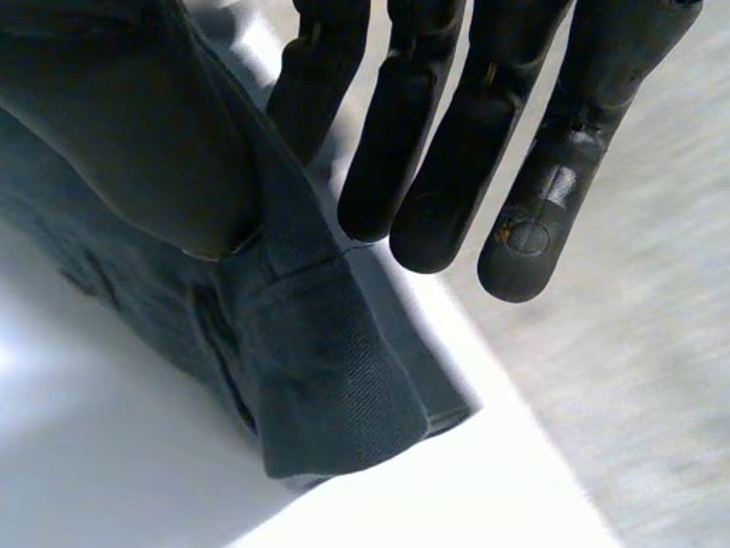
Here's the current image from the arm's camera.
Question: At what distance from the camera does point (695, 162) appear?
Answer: Depth: 535 millimetres.

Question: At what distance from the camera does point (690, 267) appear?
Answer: Depth: 540 millimetres.

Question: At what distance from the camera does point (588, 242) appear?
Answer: Depth: 580 millimetres.

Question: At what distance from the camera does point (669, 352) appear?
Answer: Depth: 550 millimetres.

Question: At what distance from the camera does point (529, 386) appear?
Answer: Depth: 612 millimetres.

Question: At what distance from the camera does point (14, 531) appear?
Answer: Depth: 167 millimetres.

